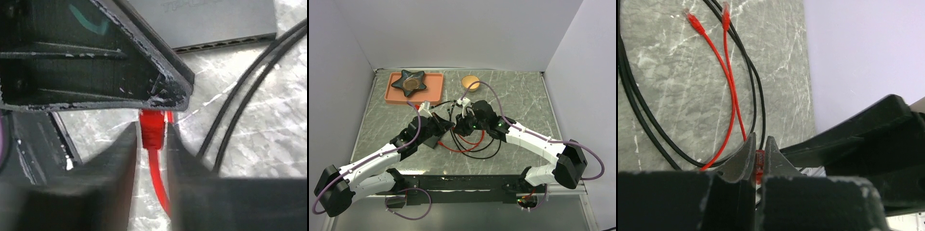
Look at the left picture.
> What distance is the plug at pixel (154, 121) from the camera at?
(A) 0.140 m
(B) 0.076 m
(A)
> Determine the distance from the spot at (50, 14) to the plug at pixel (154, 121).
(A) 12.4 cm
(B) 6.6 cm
(B)
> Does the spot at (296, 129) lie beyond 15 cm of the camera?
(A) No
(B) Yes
(B)
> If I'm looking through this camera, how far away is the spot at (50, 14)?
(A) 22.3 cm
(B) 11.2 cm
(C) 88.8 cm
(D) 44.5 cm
(B)
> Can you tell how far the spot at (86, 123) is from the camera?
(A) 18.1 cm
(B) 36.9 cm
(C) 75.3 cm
(B)
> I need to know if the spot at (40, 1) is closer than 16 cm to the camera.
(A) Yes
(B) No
(A)
